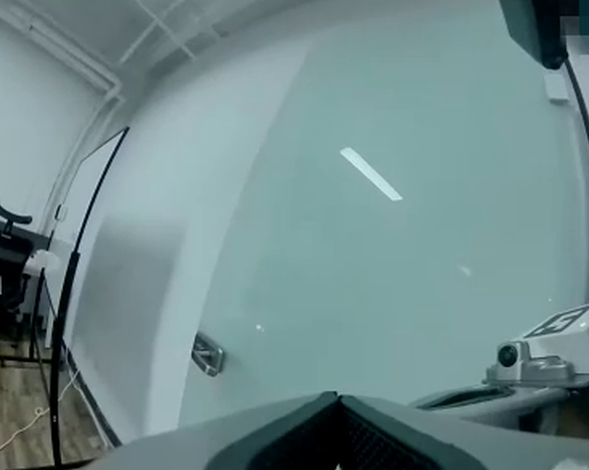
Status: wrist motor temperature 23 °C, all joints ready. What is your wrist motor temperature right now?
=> My wrist motor temperature is 23 °C.
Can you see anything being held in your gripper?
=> No, I can't see anything being held in my gripper.
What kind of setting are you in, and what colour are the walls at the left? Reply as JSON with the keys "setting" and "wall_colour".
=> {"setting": "indoor room", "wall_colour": "white"}
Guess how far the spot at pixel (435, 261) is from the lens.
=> 430 millimetres
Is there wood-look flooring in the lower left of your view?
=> Yes, wood-look flooring is visible in the lower left.
